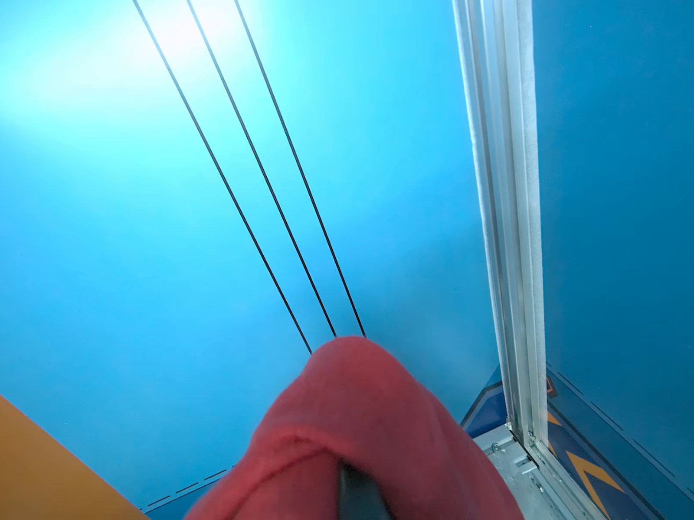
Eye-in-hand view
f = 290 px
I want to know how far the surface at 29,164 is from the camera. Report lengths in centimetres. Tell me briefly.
The surface at 29,164 sits about 23.2 cm away.
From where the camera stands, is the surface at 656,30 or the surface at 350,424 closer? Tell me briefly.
The surface at 350,424.
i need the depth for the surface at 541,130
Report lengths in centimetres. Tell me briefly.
27.3 cm.
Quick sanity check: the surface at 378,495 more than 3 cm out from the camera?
Yes
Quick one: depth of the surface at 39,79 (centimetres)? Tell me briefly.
About 21.3 cm.
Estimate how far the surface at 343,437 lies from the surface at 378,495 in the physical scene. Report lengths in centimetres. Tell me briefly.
Roughly 1.4 cm in a straight line.
